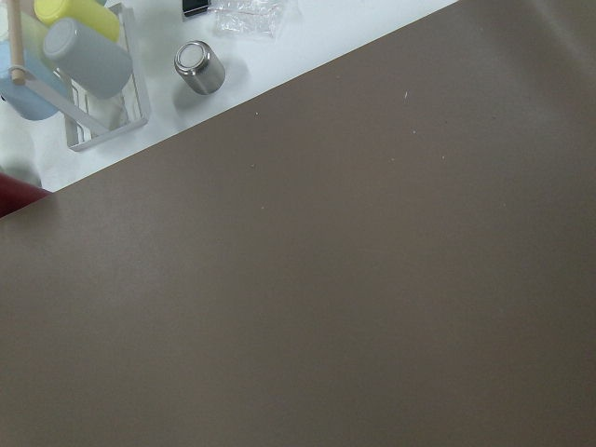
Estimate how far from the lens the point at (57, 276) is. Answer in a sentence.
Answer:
The point at (57, 276) sits 50.0 centimetres from the camera.
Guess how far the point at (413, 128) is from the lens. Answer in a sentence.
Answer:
The point at (413, 128) appears at a camera distance of 44.0 centimetres.
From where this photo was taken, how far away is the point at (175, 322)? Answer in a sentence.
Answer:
The distance between the lens and the point at (175, 322) is 45.1 centimetres.
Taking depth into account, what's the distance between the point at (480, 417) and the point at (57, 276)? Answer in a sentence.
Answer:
Measured point to point, the point at (480, 417) and the point at (57, 276) are 46.5 centimetres apart.
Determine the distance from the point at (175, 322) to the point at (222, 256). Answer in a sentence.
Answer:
The estimated distance from the point at (222, 256) to the point at (175, 322) is 8.3 centimetres.
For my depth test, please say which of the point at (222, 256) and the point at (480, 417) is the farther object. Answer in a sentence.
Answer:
Of the point at (222, 256) and the point at (480, 417), the one farther from the camera is the point at (222, 256).
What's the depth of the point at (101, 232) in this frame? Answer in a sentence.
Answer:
The range from the camera to the point at (101, 232) is 50.1 centimetres.
